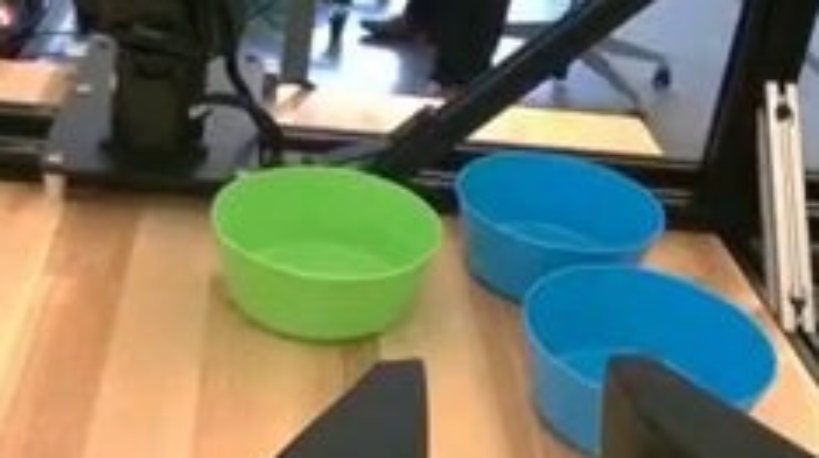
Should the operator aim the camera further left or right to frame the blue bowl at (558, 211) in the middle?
right

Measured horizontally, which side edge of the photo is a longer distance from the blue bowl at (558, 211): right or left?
left

